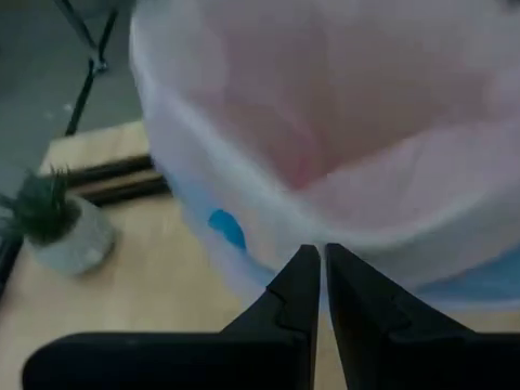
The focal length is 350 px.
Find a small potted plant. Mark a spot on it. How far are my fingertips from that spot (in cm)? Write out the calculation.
Where the fingertips would meet: pixel (327, 259), depth ~ 11.0 cm
Small potted plant: pixel (65, 228), depth ~ 44.1 cm
Forward = object depth - fingertip depth = 44.1 - 11.0 = 33.1 cm
Right of the fingertips ~ -30.1 cm
Down from the fingertips ~ 1.9 cm
Total distance = sqrt(forward**2 + right**2 + down**2) = sqrt(33.1**2 + (-30.1)**2 + 1.9**2) = 44.8 cm
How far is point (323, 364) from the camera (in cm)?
34.9
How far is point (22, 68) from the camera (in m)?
2.849
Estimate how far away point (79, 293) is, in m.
0.462
